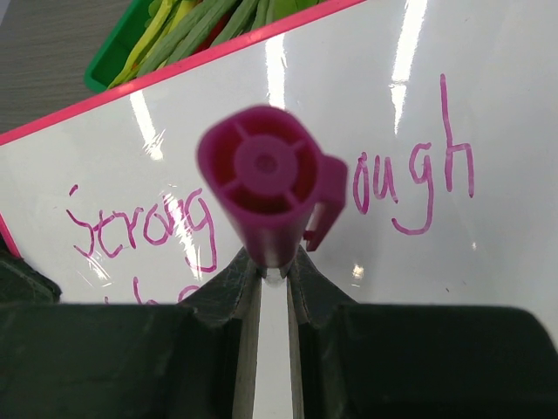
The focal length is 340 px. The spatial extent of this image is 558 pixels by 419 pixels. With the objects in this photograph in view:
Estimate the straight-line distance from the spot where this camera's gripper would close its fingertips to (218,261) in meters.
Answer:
0.056

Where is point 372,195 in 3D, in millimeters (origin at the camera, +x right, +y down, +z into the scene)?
(44, -6, 164)

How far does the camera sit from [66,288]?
0.741ft

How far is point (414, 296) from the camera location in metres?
0.173

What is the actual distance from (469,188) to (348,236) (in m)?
0.059

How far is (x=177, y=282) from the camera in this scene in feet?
0.672

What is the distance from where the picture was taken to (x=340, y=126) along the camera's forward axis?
0.159 m

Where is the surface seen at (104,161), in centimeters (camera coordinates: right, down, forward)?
(-10.1, -2.7, 19.4)

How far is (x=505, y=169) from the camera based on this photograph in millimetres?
149

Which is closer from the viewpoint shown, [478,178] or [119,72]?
[478,178]

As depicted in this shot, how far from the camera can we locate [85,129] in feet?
0.629

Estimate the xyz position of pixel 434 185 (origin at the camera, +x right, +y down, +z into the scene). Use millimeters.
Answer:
(71, -11, 156)

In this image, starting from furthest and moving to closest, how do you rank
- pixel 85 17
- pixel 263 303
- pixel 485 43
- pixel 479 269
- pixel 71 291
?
pixel 85 17, pixel 71 291, pixel 263 303, pixel 479 269, pixel 485 43

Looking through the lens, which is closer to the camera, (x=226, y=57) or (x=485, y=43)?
(x=485, y=43)

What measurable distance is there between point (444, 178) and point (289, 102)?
3.13 inches

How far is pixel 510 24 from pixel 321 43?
77 mm

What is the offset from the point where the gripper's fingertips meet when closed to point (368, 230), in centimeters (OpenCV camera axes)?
(4.6, -0.8, 1.9)

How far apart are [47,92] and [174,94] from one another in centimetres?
44.5

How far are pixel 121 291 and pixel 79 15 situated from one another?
50.6cm

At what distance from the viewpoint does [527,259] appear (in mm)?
156

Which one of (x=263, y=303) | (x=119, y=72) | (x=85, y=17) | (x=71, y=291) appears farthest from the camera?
(x=85, y=17)

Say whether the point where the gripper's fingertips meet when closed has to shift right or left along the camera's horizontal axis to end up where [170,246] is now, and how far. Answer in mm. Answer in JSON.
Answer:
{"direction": "left", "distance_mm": 61}

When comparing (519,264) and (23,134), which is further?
(23,134)

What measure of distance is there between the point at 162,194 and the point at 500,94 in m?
0.170

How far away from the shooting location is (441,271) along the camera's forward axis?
0.545 ft

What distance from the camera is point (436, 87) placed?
147 millimetres

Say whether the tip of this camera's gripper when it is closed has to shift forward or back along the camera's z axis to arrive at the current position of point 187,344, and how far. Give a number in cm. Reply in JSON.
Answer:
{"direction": "back", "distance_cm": 10.7}
